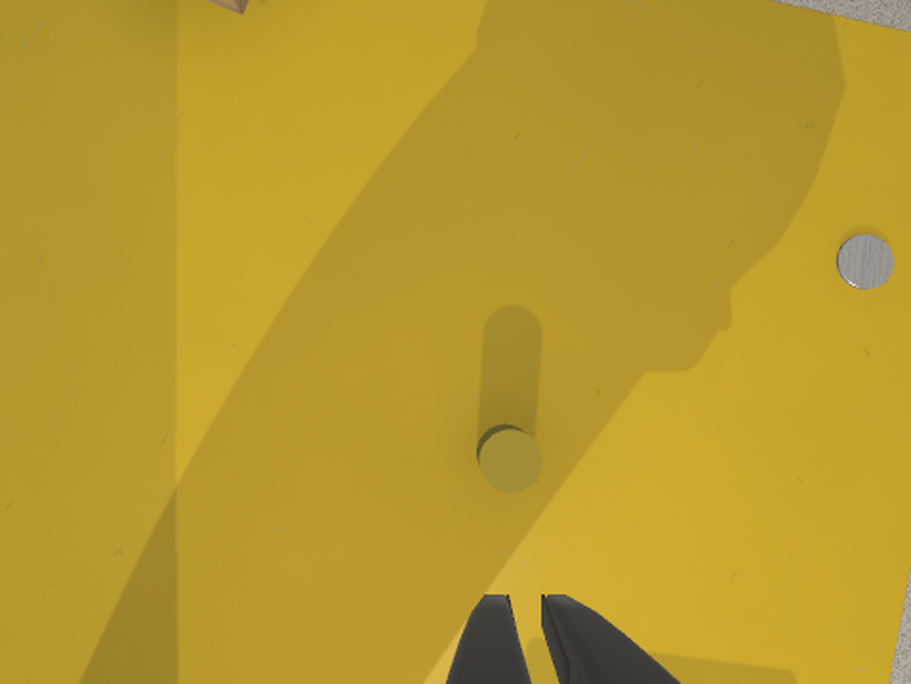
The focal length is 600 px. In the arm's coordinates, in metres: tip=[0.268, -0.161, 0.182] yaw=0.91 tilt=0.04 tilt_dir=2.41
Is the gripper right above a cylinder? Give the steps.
Cylinder: at (509, 458)
Spot straight below the gripper: (494, 512)
Error right in the picture ≈ 0.005 m
Error up in the picture ≈ 0.025 m
Picture right, in the arm's axes = (cos(yaw), sin(yaw)) = (cos(0.91), sin(0.91)) = (0.614, 0.790)
Picture up, in the arm's axes = (-sin(yaw), cos(yaw)) = (-0.790, 0.614)
Move = error right * picture right + error up * picture up = 0.005 * (0.614, 0.790) + 0.025 * (-0.790, 0.614) = (-0.017, 0.019) m
Goal = tip + move = (0.268, -0.161) + (-0.017, 0.019) = (0.251, -0.142) m
Length of the move = sqrt((-0.017)^2 + 0.019^2) = 0.025 m
Lined up (within 0.02 m)? 0.025 >= 0.02, so no
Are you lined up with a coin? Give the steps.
Coin: at (864, 261)
Spot straight below the gripper: (494, 512)
Error right in the picture ≈ 0.150 m
Error up in the picture ≈ 0.102 m
Picture right, in the arm's axes = (cos(yaw), sin(yaw)) = (cos(0.91), sin(0.91)) = (0.614, 0.790)
Picture up, in the arm's axes = (-sin(yaw), cos(yaw)) = (-0.790, 0.614)
Move = error right * picture right + error up * picture up = 0.150 * (0.614, 0.790) + 0.102 * (-0.790, 0.614) = (0.012, 0.181) m
Goal = tip + move = (0.268, -0.161) + (0.012, 0.181) = (0.280, 0.020) m
Length of the move = sqrt(0.012^2 + 0.181^2) = 0.181 m
Lined up (within 0.02 m)? 0.181 >= 0.02, so no
